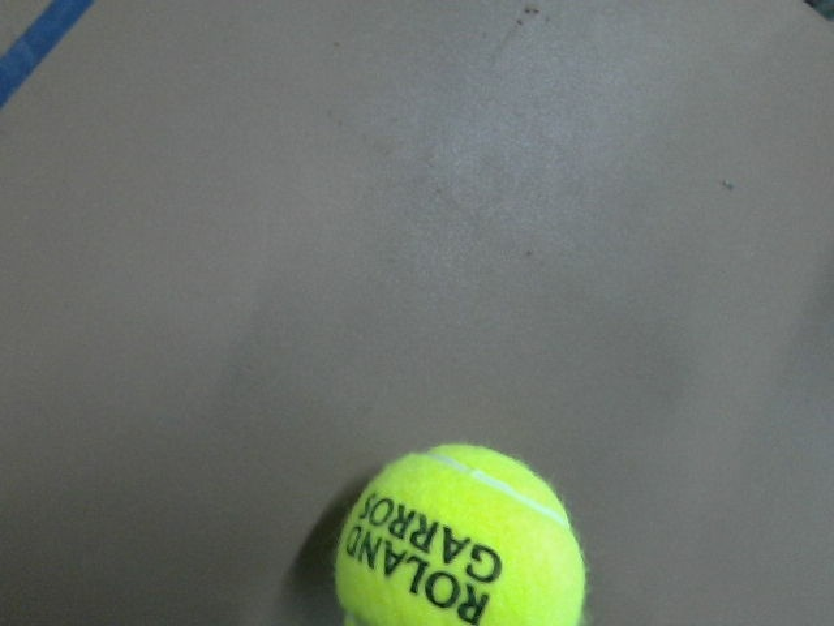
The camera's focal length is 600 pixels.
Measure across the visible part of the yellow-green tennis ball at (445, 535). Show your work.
Physical span ≈ 6.3 cm
Edges: (342, 535), (574, 535)
Span in pixels = 574 - 342 = 232 px
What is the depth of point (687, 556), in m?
0.22
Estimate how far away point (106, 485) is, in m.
0.19
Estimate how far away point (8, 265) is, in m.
0.19
